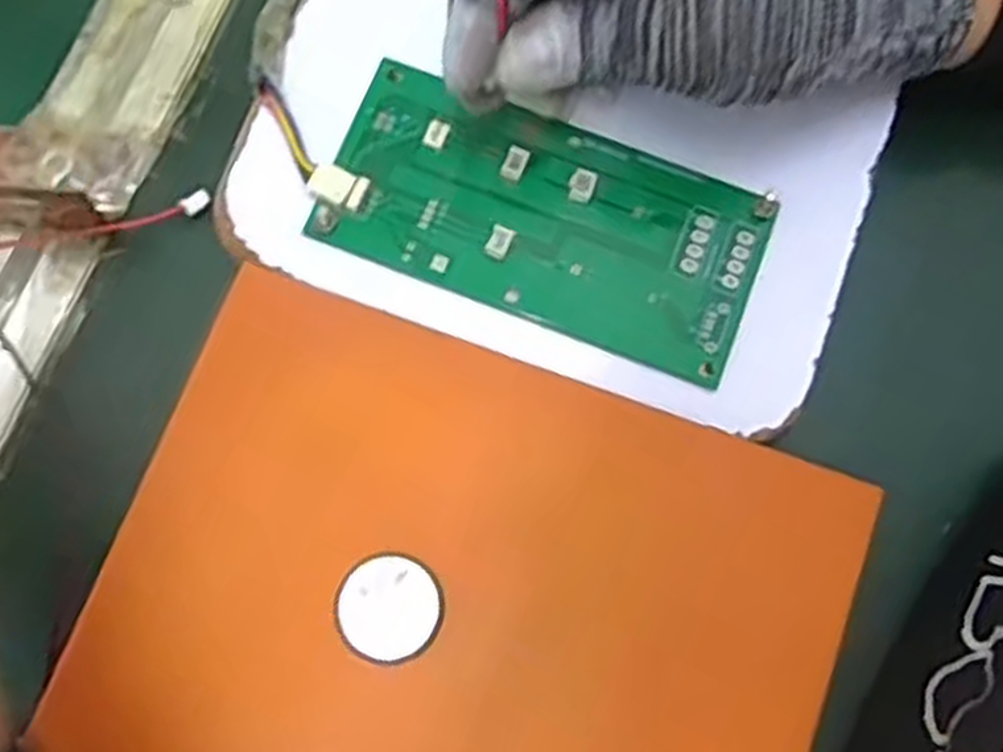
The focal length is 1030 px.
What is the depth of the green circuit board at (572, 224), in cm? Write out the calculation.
Opposite edges: (338, 147), (748, 299)
Physical span ≈ 13.6 cm
Apparent span = sqrt((748 - 338)^2 + (299 - 147)^2) = 437 px
Depth = focal length * physical span / apparent span = 1030 * 13.6 / 437 = 32.1 cm
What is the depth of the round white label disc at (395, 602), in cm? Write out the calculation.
Opposite edges: (388, 553), (388, 665)
Physical span ≈ 3.1 cm
Apparent span = 665 - 553 = 112 px
Depth = focal length * physical span / apparent span = 1030 * 3.1 / 112 = 28.5 cm
